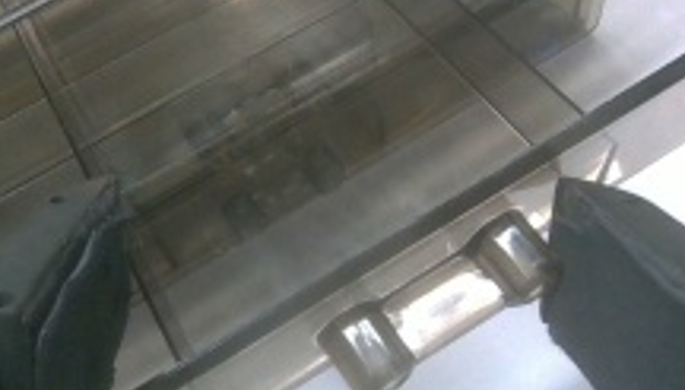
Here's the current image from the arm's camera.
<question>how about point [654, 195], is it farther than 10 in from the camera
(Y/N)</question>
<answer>N</answer>
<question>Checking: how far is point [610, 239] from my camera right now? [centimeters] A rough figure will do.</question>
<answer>8 cm</answer>
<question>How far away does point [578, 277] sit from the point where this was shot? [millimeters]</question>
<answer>87 mm</answer>
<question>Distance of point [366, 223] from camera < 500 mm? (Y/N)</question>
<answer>Y</answer>
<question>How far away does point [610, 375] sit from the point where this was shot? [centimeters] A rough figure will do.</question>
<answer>8 cm</answer>
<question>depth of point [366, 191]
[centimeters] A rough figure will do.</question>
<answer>21 cm</answer>
